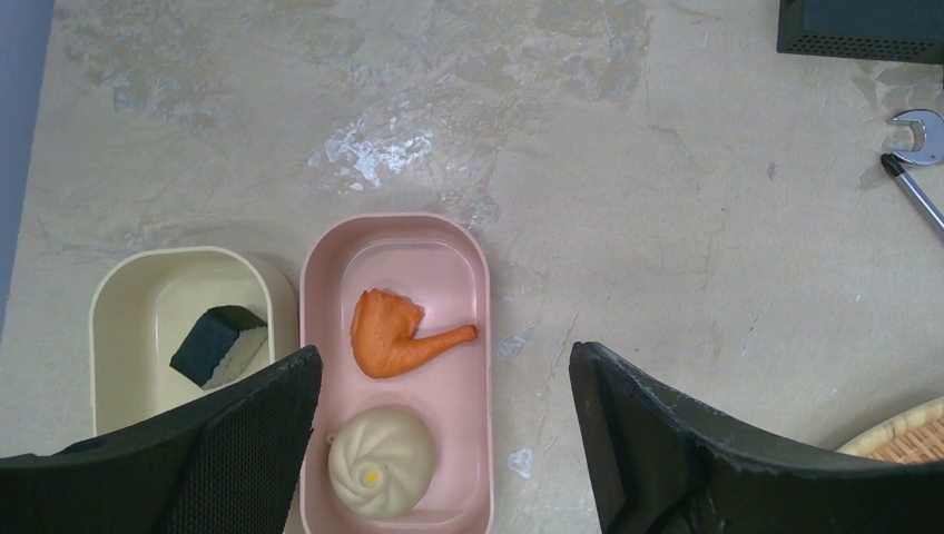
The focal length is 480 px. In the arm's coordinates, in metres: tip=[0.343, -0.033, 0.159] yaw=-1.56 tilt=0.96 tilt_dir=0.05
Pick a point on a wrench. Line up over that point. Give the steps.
Wrench: at (922, 119)
Going straight down, the gripper lands at: (476, 338)
Offset right in the picture ≈ 0.267 m
Offset up in the picture ≈ 0.132 m
Picture right, in the arm's axes = (cos(yaw), sin(yaw)) = (cos(-1.56), sin(-1.56)) = (0.011, -1.000)
Picture up, in the arm's axes = (-sin(yaw), cos(yaw)) = (1.000, 0.011)
Move = offset right × picture right + offset up × picture up = 0.267 × (0.011, -1.000) + 0.132 × (1.000, 0.011) = (0.135, -0.266) m
New position = tip + move = (0.343, -0.033) + (0.135, -0.266) = (0.478, -0.299) m
Length of the move = √(0.135² + (-0.266)²) = 0.298 m
Lined up already (within 0.02 m)? 0.298 ≥ 0.02, so no
